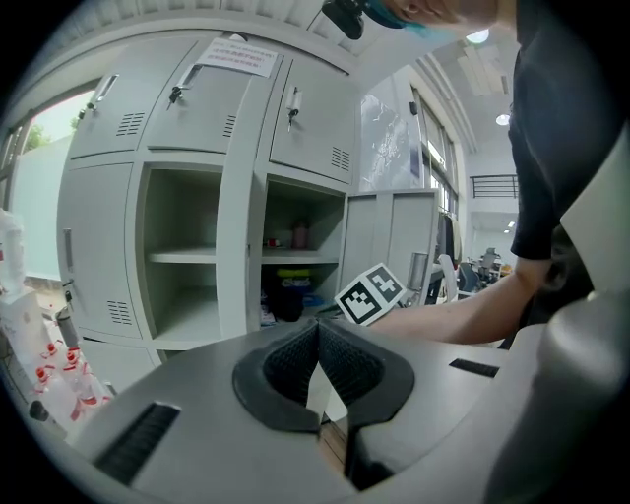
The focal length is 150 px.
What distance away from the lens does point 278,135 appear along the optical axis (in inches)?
12.21

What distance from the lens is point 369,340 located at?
0.076 meters

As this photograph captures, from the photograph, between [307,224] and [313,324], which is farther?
[307,224]

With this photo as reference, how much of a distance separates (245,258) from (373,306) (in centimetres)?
17.8

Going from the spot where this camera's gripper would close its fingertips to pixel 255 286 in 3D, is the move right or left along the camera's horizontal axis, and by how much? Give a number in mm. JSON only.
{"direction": "left", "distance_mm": 159}

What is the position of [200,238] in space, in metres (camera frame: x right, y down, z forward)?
(-0.498, -0.054, 0.543)

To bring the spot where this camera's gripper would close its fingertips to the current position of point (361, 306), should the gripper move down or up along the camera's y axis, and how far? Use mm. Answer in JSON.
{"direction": "down", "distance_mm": 28}

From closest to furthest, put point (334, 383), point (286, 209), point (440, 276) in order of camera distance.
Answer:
point (334, 383) → point (286, 209) → point (440, 276)

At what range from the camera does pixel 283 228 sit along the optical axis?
2.444 feet

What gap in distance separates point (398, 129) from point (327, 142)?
23.15 inches

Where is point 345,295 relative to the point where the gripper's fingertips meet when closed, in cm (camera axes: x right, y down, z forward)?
(3.6, 1.7, 11.6)

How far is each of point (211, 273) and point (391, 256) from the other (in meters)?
0.733

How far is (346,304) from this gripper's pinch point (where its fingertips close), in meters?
0.123

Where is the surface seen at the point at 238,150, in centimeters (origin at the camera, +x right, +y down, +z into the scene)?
(-5.4, -7.0, 8.4)

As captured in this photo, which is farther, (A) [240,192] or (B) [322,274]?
(B) [322,274]

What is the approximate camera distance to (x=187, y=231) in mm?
511

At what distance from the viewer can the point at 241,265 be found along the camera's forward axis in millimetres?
98

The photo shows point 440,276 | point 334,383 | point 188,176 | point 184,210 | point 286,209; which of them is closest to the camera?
point 334,383

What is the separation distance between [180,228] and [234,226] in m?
0.655

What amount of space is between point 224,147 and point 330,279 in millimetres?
549

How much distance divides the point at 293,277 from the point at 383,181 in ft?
1.981

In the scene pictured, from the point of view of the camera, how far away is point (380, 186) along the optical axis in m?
0.606

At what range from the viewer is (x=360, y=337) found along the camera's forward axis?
7.9cm

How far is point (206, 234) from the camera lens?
0.552 meters

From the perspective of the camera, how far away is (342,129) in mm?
396

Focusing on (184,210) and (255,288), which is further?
(184,210)

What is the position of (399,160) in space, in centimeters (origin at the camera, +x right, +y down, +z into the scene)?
(42.7, -46.9, 64.5)
